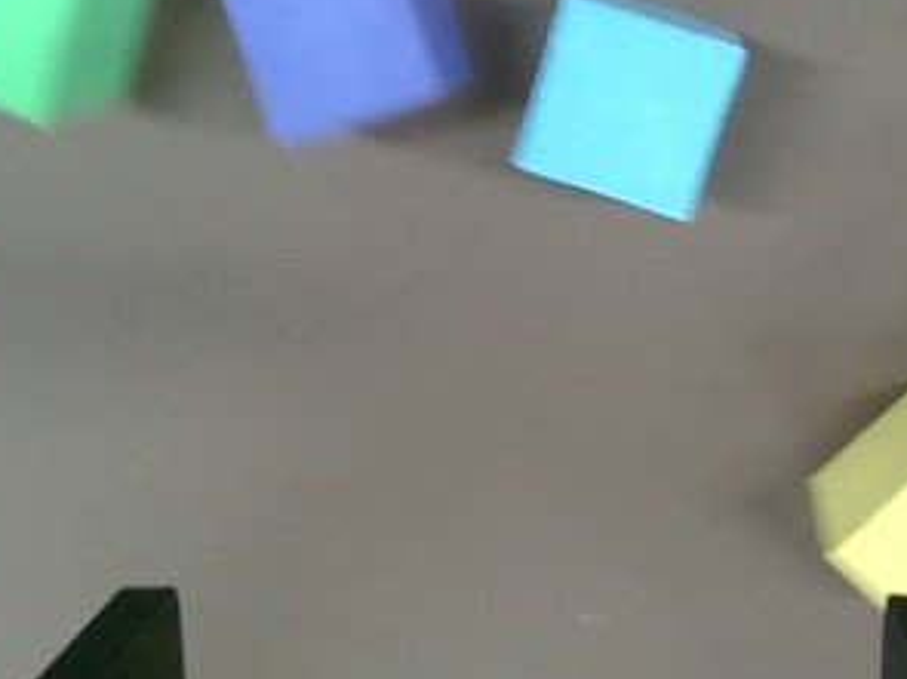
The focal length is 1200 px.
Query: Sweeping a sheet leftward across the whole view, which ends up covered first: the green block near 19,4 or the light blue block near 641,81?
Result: The light blue block
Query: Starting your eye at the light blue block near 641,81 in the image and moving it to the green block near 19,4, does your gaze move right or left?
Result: Left
